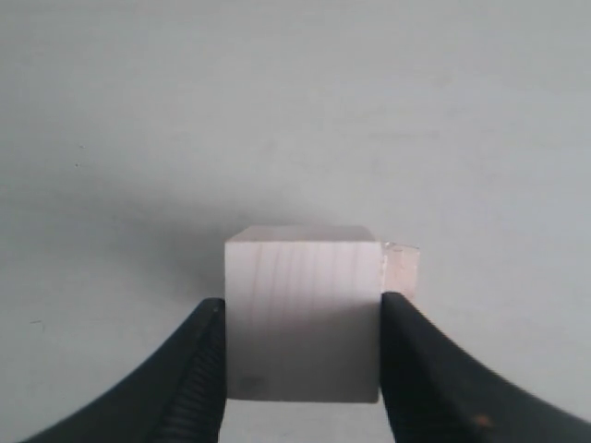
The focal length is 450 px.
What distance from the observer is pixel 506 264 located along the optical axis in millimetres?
331

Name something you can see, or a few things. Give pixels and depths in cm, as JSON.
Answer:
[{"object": "smallest cube", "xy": [302, 314], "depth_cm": 11.0}]

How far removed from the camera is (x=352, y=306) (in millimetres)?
109

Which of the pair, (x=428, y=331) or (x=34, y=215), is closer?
(x=428, y=331)

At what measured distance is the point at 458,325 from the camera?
0.333m

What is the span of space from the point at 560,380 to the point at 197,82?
0.356m

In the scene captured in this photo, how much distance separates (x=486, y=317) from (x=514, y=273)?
3.7cm

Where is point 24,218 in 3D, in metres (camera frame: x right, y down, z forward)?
(-0.238, 0.013, 0.407)

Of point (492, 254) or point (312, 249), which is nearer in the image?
point (312, 249)

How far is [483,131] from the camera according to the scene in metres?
0.343

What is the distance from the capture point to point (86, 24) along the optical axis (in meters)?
0.414

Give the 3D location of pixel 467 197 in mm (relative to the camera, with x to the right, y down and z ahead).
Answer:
(129, -5, 340)

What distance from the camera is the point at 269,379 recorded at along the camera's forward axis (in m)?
0.110

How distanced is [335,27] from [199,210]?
0.187 metres

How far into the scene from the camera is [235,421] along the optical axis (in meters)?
0.093

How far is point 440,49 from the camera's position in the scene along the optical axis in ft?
1.162

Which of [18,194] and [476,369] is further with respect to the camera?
[18,194]

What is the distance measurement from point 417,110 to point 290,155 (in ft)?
0.345
